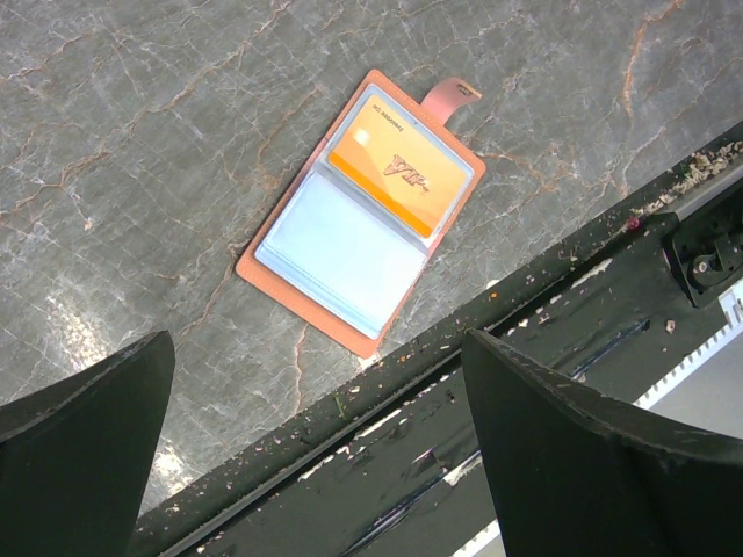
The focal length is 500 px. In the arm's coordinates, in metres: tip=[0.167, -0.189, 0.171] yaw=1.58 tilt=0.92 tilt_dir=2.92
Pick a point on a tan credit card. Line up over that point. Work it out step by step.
Tan credit card: at (386, 156)
Spot straight below the gripper: (242, 313)
Error right in the picture ≈ 0.090 m
Error up in the picture ≈ 0.099 m
Picture right, in the arm's axes = (cos(yaw), sin(yaw)) = (cos(1.58), sin(1.58)) = (-0.009, 1.000)
Picture up, in the arm's axes = (-sin(yaw), cos(yaw)) = (-1.000, -0.009)
Move = error right · picture right + error up · picture up = 0.090 · (-0.009, 1.000) + 0.099 · (-1.000, -0.009) = (-0.100, 0.089) m
Target = tip + move = (0.167, -0.189) + (-0.100, 0.089) = (0.067, -0.100) m
Length of the move = √((-0.100)² + 0.089²) = 0.134 m
Lined up to begin with (within 0.02 m)? 0.134 ≥ 0.02, so no
